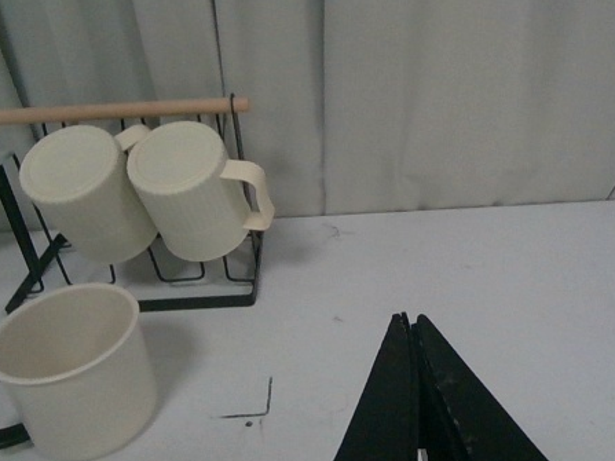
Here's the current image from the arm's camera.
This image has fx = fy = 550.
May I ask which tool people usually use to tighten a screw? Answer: A screwdriver.
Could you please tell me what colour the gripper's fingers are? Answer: The gripper's fingers are black.
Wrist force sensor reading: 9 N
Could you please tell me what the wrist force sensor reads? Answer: It reads 9 N.
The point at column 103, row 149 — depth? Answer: ~431 mm
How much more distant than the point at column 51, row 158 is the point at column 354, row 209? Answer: ~209 mm
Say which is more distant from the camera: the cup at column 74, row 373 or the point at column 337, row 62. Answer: the point at column 337, row 62
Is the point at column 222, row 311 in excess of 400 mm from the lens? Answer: yes
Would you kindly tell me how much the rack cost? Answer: The photo can't tell me that.
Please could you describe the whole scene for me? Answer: Two pale mugs hang on a dark wire rack with a wooden bar, and another pale cup stands in front of it. They are on a white surface with a light grey curtain-like backdrop behind. Dark gripper fingers reach in from the bottom edge.
